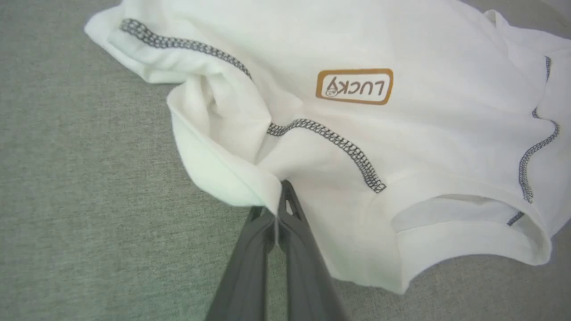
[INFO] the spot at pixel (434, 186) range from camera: 14.3 centimeters.
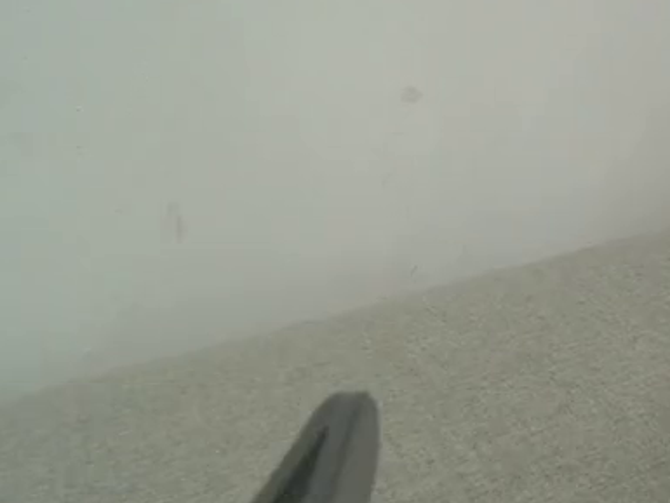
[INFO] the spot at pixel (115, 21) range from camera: 40.3 centimeters.
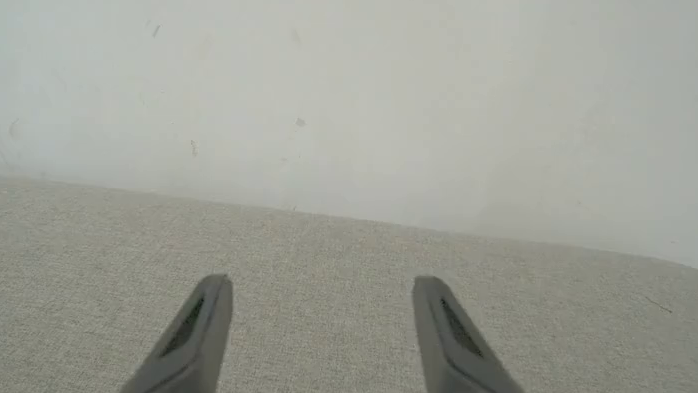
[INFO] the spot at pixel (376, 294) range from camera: 34.9 centimeters.
